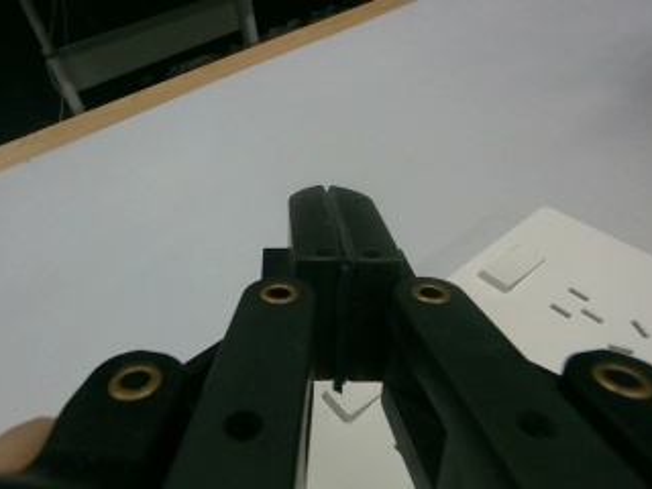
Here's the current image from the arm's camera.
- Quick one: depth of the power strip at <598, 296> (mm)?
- about 190 mm
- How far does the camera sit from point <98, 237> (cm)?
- about 28.4 cm
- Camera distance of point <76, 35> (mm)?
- about 1790 mm
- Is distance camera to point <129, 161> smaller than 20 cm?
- no
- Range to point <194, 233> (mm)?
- about 279 mm
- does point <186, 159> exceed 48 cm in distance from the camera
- no
